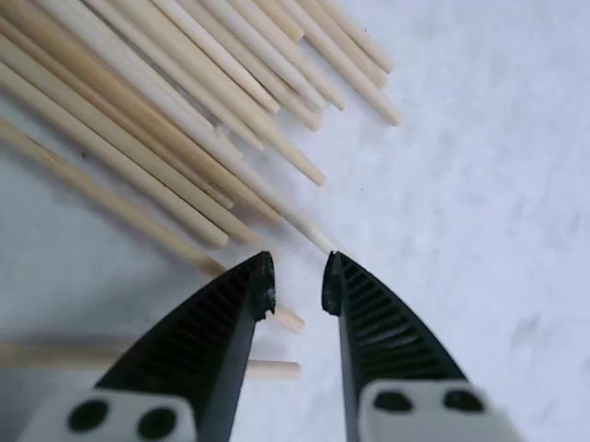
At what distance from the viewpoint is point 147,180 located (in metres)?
0.130

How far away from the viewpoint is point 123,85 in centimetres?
12.7

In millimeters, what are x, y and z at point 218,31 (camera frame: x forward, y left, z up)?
(134, 28, 61)

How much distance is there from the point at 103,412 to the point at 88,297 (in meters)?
0.067

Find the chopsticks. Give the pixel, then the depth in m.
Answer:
[185,121], 0.133 m

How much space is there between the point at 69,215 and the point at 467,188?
0.506ft

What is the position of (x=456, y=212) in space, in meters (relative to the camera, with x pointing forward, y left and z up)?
(0.180, -0.066, 0.004)

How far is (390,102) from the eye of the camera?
0.544 feet

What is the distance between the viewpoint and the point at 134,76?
127mm

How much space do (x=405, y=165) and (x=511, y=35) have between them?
8.0 cm

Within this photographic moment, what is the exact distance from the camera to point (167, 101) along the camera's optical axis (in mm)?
131

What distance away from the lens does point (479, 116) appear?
184 mm

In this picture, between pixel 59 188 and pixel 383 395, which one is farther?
pixel 59 188

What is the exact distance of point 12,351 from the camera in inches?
4.82

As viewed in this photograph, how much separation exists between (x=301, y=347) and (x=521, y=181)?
0.412 feet

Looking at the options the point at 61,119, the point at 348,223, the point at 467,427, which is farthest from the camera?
the point at 348,223

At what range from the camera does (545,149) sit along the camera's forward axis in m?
0.196

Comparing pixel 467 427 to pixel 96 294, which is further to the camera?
pixel 96 294
